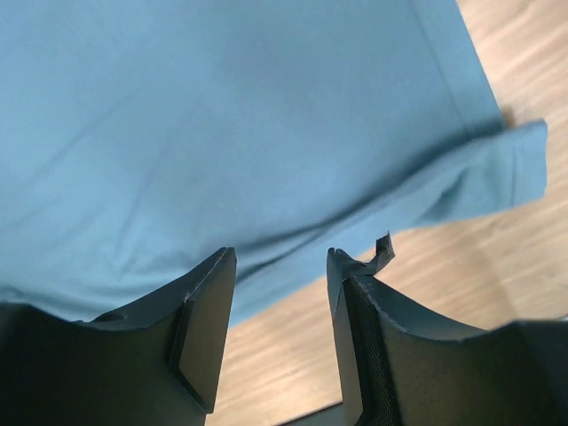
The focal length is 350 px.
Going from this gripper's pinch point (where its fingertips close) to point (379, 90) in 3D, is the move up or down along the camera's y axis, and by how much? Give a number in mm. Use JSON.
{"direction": "up", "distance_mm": 107}

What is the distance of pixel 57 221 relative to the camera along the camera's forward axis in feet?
1.17

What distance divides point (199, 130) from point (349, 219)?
0.15 meters

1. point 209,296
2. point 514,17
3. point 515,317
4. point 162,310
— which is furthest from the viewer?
point 515,317

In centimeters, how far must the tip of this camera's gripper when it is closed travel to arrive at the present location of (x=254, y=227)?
17.2

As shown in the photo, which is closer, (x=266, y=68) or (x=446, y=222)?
(x=266, y=68)

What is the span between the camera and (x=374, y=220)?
0.969 feet

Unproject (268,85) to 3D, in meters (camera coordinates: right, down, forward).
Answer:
(-0.013, -0.097, 0.266)

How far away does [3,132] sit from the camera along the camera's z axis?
0.32 m

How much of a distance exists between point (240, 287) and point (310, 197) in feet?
0.38

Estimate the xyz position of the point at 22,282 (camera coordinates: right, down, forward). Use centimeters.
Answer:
(-30.7, 8.2, 40.2)

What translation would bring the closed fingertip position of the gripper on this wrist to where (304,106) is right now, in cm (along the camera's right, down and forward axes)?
(1.8, -9.9, 11.8)

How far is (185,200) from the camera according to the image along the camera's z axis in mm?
320

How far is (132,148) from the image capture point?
30.8 cm

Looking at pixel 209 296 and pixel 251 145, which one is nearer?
pixel 209 296

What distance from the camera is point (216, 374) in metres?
0.11

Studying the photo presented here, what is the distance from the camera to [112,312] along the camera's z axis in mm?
73

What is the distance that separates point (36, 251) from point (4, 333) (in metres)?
0.43

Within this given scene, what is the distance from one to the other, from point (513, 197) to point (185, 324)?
0.859 feet

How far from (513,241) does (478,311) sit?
0.250 ft

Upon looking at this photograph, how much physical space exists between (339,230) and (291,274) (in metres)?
0.07

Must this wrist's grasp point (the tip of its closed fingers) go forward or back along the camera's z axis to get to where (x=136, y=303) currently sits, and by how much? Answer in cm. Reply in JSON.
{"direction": "back", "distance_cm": 6.6}

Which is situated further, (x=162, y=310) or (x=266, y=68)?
(x=266, y=68)

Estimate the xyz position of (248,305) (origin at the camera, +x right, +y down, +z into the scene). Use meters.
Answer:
(-0.037, 0.095, 0.354)

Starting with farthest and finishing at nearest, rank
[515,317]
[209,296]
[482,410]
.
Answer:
[515,317], [209,296], [482,410]

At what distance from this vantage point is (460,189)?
0.854 ft

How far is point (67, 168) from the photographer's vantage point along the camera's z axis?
1.073ft
